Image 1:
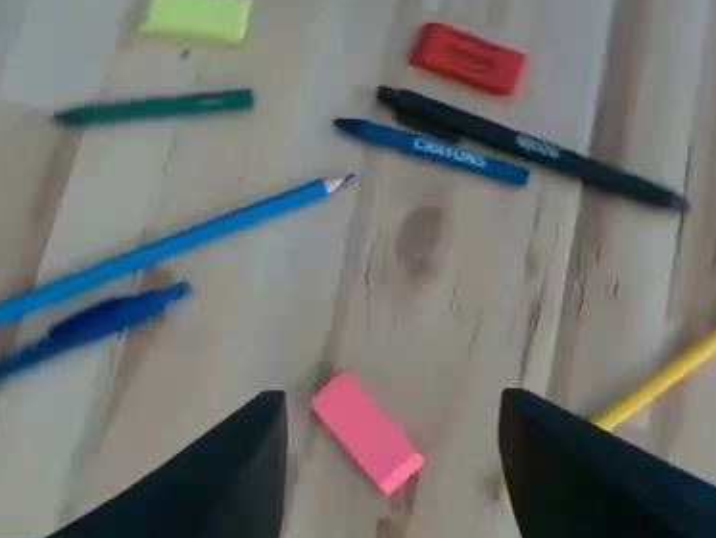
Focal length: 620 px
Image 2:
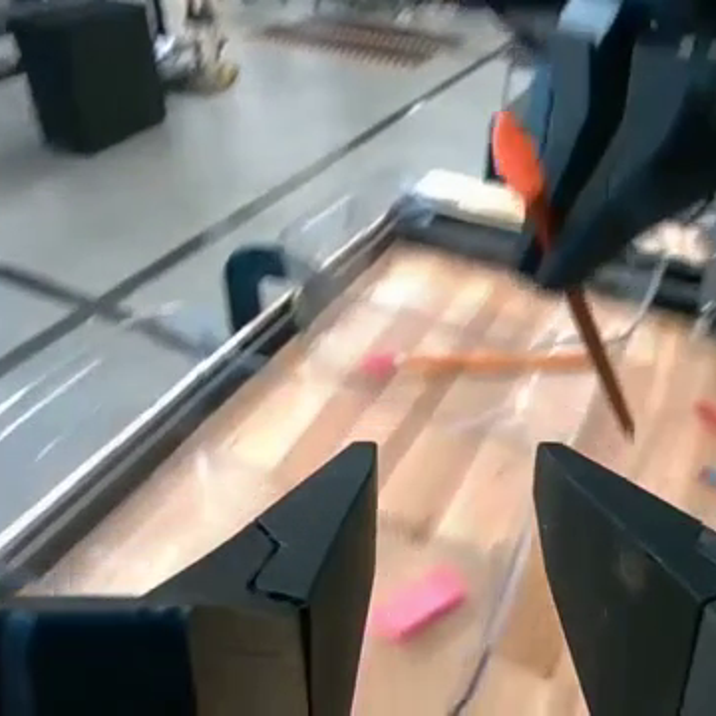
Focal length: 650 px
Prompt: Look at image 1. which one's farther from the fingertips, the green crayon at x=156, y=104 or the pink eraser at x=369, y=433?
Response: green crayon

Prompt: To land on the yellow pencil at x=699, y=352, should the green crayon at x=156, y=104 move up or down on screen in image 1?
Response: down

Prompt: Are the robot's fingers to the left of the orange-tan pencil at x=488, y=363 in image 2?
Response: yes

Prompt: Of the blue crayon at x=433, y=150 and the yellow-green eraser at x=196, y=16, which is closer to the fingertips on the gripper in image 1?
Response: blue crayon

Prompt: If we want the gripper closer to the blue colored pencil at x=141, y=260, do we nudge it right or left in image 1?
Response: left

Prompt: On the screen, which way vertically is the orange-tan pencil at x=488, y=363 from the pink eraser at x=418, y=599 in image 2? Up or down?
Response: up

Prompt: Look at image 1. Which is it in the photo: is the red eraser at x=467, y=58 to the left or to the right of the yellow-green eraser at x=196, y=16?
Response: right

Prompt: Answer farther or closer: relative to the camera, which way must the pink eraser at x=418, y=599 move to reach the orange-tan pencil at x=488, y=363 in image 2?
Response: farther

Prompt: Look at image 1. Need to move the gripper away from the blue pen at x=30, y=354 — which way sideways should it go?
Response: right

